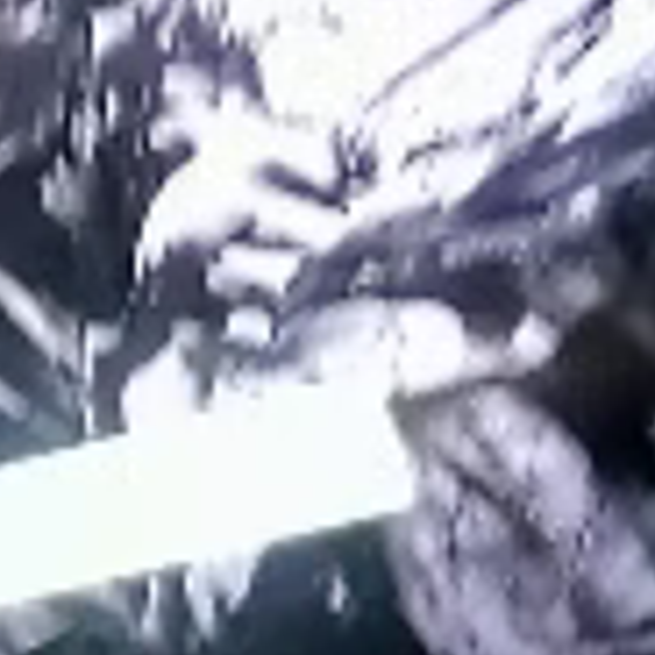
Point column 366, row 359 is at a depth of 39.7 centimetres.
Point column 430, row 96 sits 38.6 centimetres from the camera.
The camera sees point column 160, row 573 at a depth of 42.0 centimetres.
